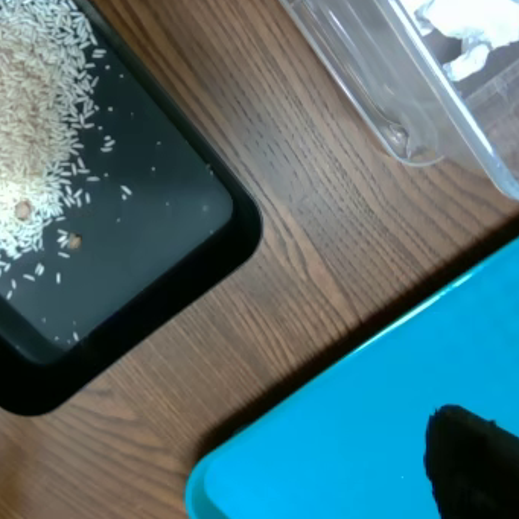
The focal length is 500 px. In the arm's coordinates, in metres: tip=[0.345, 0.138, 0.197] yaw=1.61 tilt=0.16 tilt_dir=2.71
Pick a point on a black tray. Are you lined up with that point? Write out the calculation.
Black tray: pixel (169, 239)
Going straight down, the gripper lands at: (168, 200)
Offset right in the image ≈ 0.000 m
Offset up in the image ≈ -0.024 m
Image right, in the arm's axes = (cos(yaw), sin(yaw)) = (cos(1.61), sin(1.61)) = (-0.039, 0.999)
Image up, in the arm's axes = (-sin(yaw), cos(yaw)) = (-0.999, -0.039)
Move = offset right × image right + offset up × image up = 0.000 × (-0.039, 0.999) + (-0.024) × (-0.999, -0.039) = (0.024, 0.001) m
Target = tip + move = (0.345, 0.138) + (0.024, 0.001) = (0.369, 0.139) m
Length of the move = √(0.024² + 0.001²) = 0.024 m
Lined up (within 0.02 m)? 0.024 ≥ 0.02, so no
